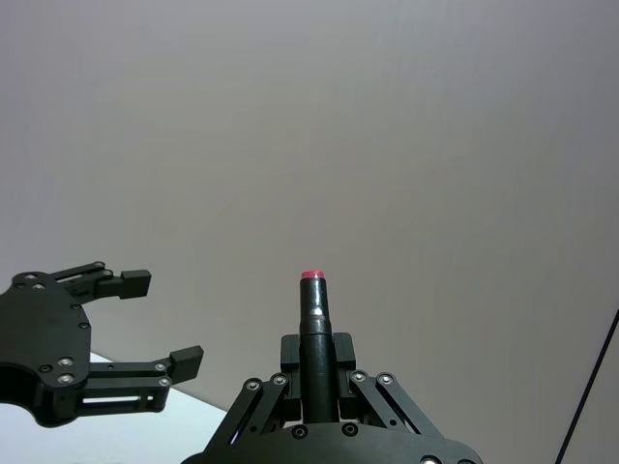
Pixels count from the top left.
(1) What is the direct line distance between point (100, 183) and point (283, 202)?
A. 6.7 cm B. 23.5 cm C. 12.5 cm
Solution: B
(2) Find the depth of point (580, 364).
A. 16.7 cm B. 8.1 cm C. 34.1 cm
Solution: C
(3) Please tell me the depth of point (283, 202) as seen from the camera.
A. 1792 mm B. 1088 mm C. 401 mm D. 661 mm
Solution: C
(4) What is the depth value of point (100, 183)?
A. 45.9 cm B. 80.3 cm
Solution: A
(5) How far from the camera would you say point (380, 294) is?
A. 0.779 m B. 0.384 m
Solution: B
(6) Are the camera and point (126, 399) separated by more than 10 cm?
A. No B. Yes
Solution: B
